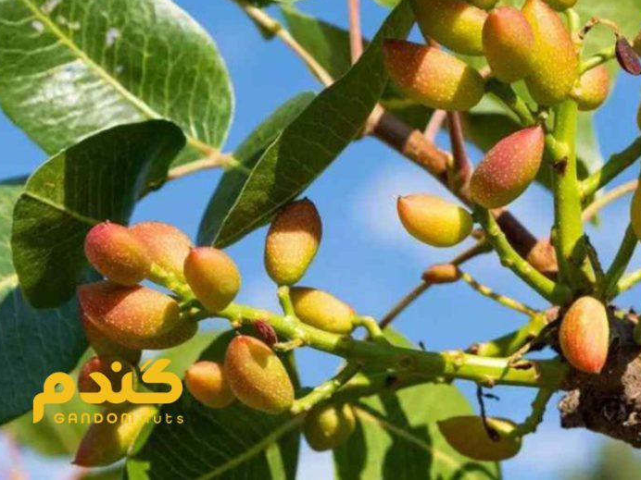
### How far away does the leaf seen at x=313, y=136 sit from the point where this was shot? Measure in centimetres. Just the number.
41.8

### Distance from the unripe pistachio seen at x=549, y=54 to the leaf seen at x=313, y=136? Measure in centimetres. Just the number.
5.2

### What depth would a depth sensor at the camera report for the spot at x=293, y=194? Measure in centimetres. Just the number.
42.2

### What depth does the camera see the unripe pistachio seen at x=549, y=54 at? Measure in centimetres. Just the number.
39.8

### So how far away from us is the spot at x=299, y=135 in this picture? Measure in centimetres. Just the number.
41.7

